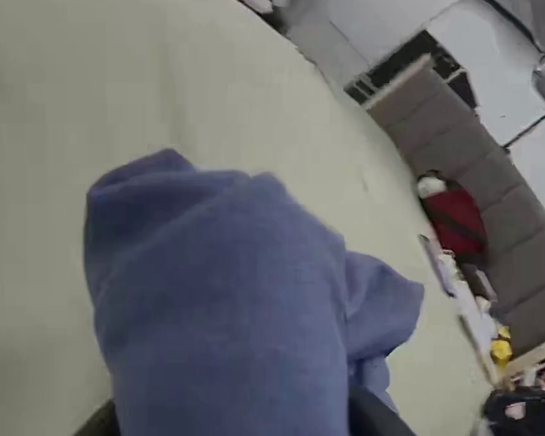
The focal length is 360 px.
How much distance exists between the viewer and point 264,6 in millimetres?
2250

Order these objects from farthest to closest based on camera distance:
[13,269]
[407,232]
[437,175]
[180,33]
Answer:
1. [437,175]
2. [407,232]
3. [180,33]
4. [13,269]

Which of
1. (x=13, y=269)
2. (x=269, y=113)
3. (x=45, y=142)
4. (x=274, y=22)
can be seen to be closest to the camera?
(x=13, y=269)

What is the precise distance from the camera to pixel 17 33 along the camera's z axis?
0.616ft

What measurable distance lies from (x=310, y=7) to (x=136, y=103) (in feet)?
11.441

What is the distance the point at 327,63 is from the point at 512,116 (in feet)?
16.007

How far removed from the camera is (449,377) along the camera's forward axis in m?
0.486

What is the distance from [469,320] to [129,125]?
86.8cm

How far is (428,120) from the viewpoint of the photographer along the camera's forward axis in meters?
1.273

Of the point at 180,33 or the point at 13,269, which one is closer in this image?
the point at 13,269

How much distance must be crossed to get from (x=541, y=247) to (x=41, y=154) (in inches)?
49.18

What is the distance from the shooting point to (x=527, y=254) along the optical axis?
0.955m

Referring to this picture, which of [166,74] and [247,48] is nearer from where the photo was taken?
[166,74]

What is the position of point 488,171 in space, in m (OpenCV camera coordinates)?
(0.748, -0.155, 1.091)

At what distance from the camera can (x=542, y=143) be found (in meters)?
5.713

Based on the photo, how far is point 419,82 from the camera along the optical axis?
1331mm

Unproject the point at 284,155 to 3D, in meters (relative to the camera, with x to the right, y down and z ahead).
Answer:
(0.015, -0.074, 0.425)

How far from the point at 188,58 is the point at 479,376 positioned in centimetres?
79.4

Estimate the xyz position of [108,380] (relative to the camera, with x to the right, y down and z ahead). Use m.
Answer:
(-0.068, 0.069, 0.130)

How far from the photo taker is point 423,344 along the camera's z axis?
0.453m

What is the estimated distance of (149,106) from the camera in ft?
0.871

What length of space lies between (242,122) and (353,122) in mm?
684

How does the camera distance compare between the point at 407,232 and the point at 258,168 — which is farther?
the point at 407,232
